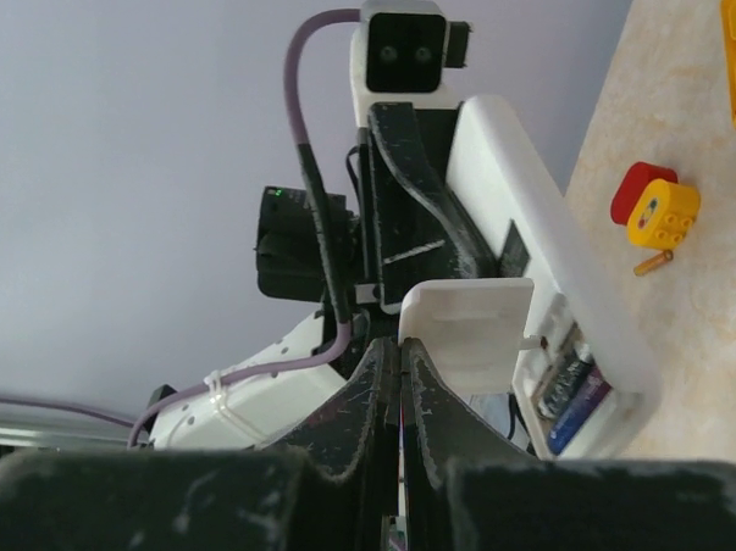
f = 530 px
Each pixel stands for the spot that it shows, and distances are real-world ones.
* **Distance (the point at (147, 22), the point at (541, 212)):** 24 inches
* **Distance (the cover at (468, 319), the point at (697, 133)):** 17 inches
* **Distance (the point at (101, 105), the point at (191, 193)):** 5 inches
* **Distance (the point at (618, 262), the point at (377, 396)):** 20 inches
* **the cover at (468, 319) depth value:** 5 inches
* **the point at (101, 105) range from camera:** 26 inches
